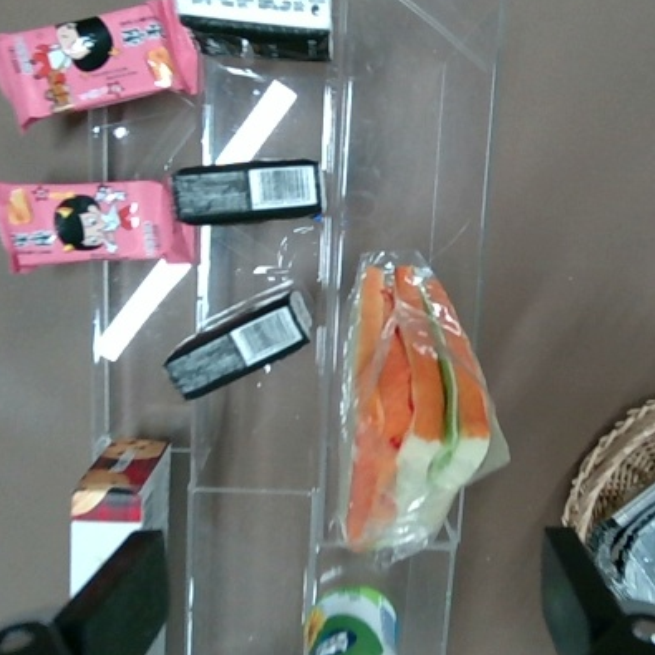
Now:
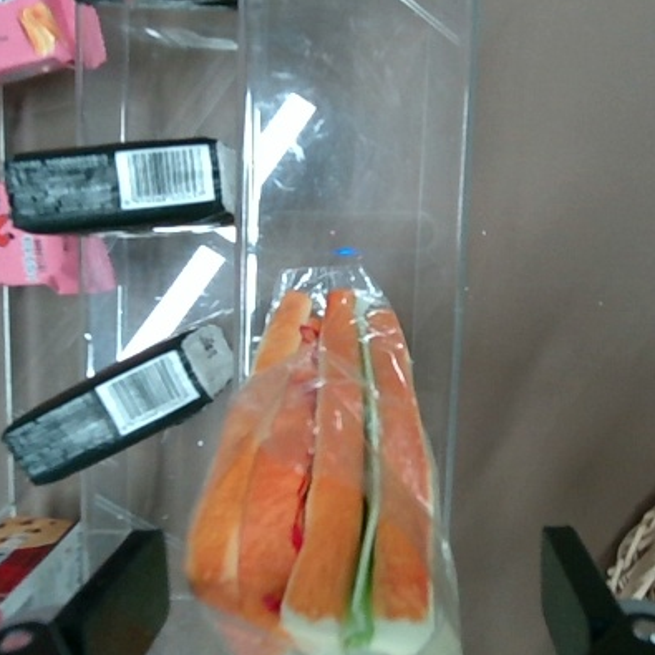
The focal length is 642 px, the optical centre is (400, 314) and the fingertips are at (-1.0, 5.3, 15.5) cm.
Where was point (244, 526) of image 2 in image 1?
[382, 398]
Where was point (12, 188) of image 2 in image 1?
[178, 193]
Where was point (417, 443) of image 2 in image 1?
[468, 357]
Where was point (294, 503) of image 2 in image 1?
[407, 387]
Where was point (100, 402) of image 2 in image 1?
[233, 341]
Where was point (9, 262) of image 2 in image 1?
[133, 242]
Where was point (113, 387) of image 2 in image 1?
[242, 331]
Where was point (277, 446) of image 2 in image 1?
[393, 358]
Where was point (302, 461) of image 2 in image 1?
[407, 366]
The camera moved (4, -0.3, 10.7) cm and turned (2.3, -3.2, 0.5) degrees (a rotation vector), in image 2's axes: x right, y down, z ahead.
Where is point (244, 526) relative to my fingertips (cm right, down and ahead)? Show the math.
Same point in image 1: (382, 398)
Lens distortion: small
Corrected for the turn = (382, 398) rotated by (-2.3, 3.2, -0.5) degrees = (419, 424)
Shift in x = 419 - 244 = 175 px
Pixels from centre = 419 - 400 = 19 px
Depth = (focal length * move right - pixels from centre * move ahead) / shift = (642 * 4 - 19 * 10.7) / 175 = (2568 - 203.3) / 175 = 2364.7 / 175 = 13.5 cm
Right of the camera = (x - centre x) * depth / focal length = (244 - 400) * 13.5 / 642 = -3.3 cm
Down from the camera = (y - centre y) * depth / focal length = (526 - 314) * 13.5 / 642 = 4.5 cm
Offset = (right, down, depth) - fingertips = (-3.3, 4.5, 13.5) - (-1.0, 5.3, 15.5) = (-2.3, -0.8, -2.0) cm
Between the fingers? maybe
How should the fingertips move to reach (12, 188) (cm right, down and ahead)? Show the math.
Same point in image 1: (178, 193)
Lens distortion: small
Corrected for the turn = (178, 193) rotated by (-2.3, 3.2, -0.5) degrees = (218, 223)
Shift in x = 218 - 12 = 206 px
Pixels from centre = 218 - 400 = -182 px
Depth = (focal length * move right - pixels from centre * move ahead) / shift = (642 * 4 - (-182) * 10.7) / 206 = (2568 - (-1947.4)) / 206 = 4515.4 / 206 = 21.9 cm
Right of the camera ~ -13.4 cm
Down from the camera ~ -4.4 cm
Offset = (right, down, depth) - fingertips = (-13.4, -4.4, 21.9) - (-1.0, 5.3, 15.5) = (-12.4, -9.7, 6.4) cm
Between the fingers? no
